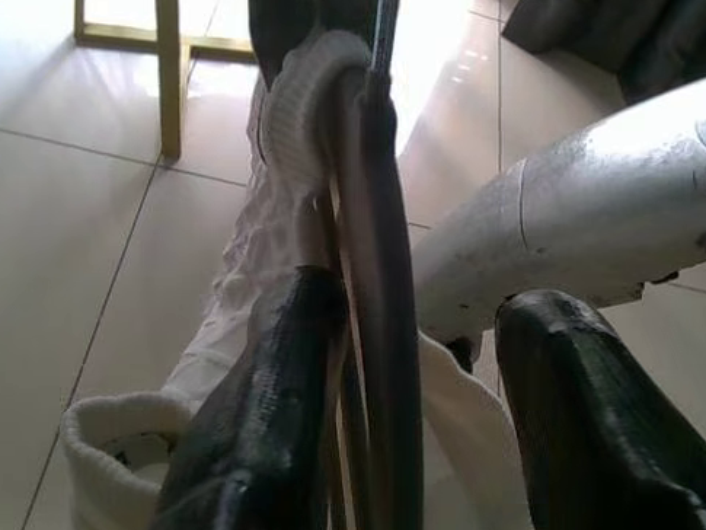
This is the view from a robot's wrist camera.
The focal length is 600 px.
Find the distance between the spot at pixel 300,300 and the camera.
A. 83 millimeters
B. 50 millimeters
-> A
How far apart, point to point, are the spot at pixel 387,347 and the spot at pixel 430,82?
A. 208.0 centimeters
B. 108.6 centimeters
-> B
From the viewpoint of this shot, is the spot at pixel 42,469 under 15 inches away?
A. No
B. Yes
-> A
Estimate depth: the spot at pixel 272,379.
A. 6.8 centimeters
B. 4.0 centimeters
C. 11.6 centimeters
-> A
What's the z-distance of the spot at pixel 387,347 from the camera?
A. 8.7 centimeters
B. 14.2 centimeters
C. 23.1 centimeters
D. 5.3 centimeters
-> A
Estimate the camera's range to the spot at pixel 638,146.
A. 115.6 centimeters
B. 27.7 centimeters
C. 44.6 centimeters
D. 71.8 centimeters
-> B
